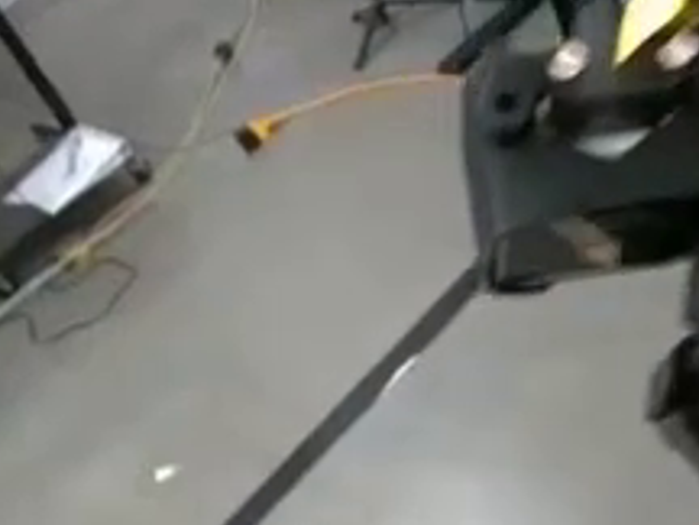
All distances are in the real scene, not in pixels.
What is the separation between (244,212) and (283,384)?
73.2cm

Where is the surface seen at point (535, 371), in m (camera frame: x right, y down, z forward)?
(0.336, 0.195, 1.859)

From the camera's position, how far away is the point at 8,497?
7.382ft

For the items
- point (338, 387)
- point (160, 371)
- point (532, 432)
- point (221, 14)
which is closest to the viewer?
point (532, 432)

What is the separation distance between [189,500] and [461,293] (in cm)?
66.6

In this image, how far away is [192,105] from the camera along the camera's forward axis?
339.6cm

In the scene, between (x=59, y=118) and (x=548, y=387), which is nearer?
(x=548, y=387)

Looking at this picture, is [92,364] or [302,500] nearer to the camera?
[302,500]

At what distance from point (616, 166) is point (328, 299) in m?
2.124

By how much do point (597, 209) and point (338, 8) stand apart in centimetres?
345.0

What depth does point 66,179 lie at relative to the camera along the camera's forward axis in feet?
10.113

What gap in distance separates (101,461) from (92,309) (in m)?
0.597

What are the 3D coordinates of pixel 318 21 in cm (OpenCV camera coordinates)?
(-8.6, -76.4, 352.8)

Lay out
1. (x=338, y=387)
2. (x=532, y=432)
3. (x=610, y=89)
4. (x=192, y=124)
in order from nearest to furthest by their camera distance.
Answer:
(x=610, y=89) < (x=532, y=432) < (x=338, y=387) < (x=192, y=124)

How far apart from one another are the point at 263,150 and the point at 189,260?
444 millimetres

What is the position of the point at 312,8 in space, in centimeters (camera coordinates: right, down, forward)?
(-10.9, -82.7, 362.8)

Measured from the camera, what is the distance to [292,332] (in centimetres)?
226.7

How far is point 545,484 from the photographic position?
5.388 feet

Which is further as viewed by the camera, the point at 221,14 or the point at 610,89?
the point at 221,14

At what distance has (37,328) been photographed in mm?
2755

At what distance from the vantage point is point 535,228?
186mm

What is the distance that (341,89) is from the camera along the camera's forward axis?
121.19 inches

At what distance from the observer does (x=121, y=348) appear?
251.7cm
